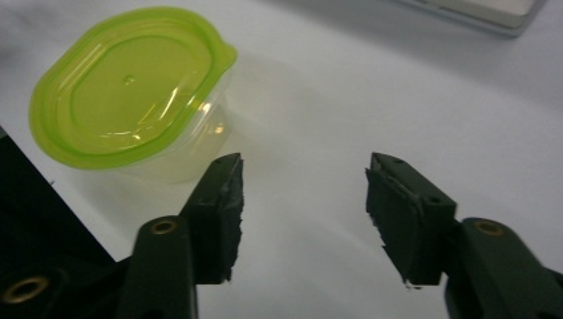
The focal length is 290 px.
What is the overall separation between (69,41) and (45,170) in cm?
13.9

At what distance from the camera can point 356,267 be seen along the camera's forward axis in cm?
15.1

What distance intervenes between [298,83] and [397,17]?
0.09 meters

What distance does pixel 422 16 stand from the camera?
0.22 meters

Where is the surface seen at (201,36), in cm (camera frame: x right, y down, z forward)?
(-4.3, -6.6, 15.5)

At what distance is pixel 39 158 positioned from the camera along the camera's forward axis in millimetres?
219

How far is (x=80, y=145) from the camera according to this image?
0.455 feet

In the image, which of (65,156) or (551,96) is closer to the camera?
(65,156)

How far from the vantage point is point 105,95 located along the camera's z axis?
0.15 metres

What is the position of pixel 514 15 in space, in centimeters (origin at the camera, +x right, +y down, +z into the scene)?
(15.1, -9.3, 18.6)

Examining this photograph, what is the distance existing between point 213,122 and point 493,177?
0.577 ft

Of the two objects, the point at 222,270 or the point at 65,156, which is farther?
the point at 65,156

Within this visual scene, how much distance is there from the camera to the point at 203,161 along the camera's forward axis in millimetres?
194

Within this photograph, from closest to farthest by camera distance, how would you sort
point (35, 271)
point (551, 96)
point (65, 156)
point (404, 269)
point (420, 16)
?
point (35, 271)
point (404, 269)
point (65, 156)
point (551, 96)
point (420, 16)

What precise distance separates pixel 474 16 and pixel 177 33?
0.20 m

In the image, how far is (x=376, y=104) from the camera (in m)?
0.19

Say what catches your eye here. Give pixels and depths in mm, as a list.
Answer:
- tub [134,93]: 148 mm

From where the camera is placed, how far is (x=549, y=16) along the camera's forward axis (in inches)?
7.72
